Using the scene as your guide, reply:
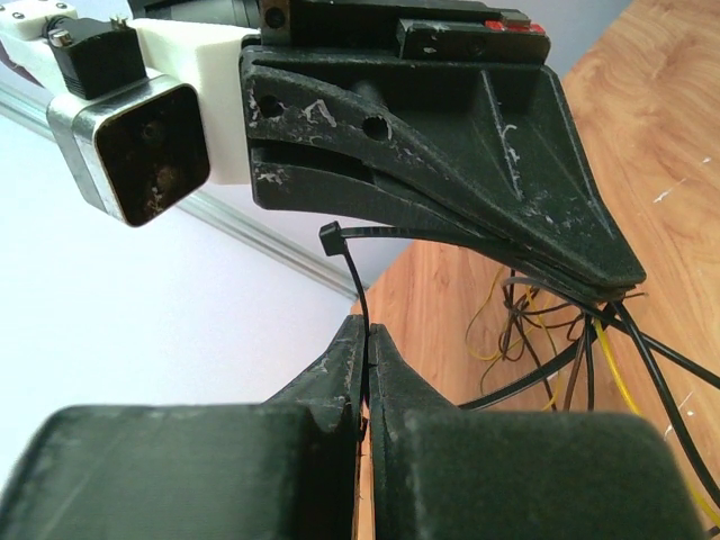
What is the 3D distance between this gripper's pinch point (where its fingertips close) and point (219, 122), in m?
0.09

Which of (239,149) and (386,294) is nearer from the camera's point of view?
(239,149)

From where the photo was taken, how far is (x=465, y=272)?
1.684 ft

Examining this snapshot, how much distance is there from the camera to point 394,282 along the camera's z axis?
0.71 m

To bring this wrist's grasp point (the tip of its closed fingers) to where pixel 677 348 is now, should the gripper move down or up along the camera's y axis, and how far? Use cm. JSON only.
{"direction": "down", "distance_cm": 2.4}

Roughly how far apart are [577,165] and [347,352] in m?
0.09

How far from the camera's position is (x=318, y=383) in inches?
3.51

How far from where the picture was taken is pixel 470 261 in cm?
51.5

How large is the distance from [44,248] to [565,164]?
0.72m

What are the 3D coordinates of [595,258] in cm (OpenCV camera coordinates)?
(5.9, -0.4, 11.3)

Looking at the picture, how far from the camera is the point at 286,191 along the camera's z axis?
15.3 centimetres

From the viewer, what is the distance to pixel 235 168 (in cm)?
17.1

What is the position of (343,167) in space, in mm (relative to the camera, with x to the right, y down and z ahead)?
(-8, -35, 144)

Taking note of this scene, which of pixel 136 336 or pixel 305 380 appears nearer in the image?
pixel 305 380

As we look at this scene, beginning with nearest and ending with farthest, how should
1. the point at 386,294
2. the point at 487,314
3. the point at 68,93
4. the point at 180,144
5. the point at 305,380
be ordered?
1. the point at 305,380
2. the point at 68,93
3. the point at 180,144
4. the point at 487,314
5. the point at 386,294

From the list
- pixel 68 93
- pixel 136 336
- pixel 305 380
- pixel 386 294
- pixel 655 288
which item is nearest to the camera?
pixel 305 380

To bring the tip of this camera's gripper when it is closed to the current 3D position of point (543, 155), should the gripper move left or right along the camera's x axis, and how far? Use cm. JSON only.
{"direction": "right", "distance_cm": 5.6}

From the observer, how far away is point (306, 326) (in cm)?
79.4

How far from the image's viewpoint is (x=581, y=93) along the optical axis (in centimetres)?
47.9

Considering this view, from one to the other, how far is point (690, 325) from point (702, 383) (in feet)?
0.12

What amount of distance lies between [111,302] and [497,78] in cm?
64.7

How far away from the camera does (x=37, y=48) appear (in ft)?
0.42

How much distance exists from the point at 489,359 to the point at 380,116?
315mm

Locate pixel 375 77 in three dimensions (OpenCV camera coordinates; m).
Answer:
(0.003, -0.061, 0.135)

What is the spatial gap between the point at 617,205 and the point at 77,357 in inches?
24.90

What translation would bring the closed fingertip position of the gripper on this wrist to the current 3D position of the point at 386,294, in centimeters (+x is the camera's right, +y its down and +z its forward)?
(3.2, 1.4, 56.3)

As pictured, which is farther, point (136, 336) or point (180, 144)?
point (136, 336)
